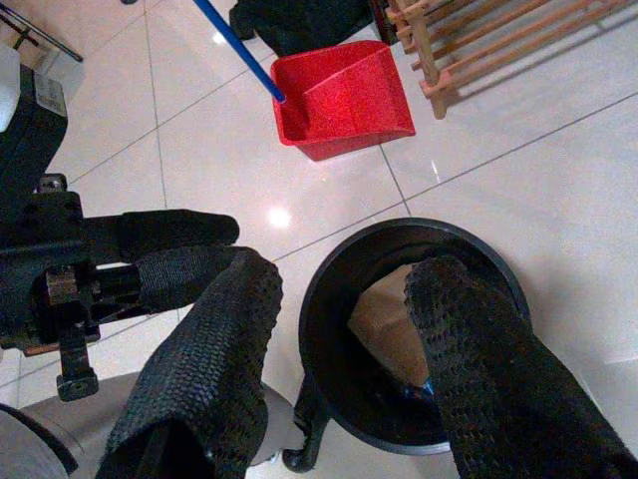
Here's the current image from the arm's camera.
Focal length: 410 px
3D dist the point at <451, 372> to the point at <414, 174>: 69.5 cm
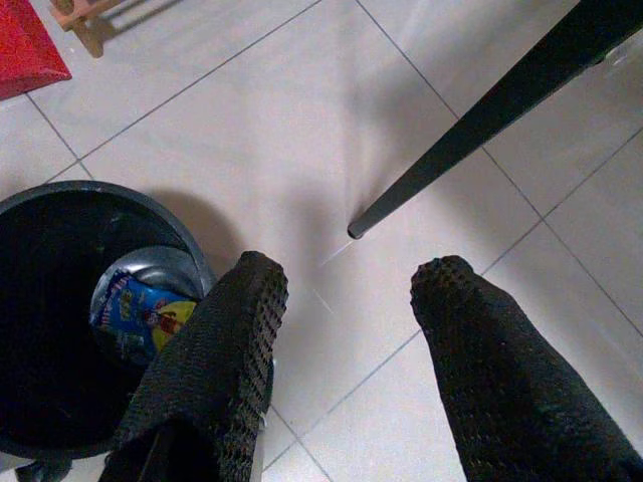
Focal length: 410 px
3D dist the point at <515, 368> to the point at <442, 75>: 72.2 cm
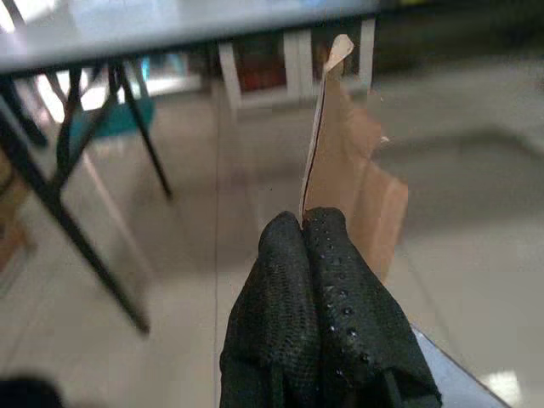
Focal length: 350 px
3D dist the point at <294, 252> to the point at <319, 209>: 2.5 cm
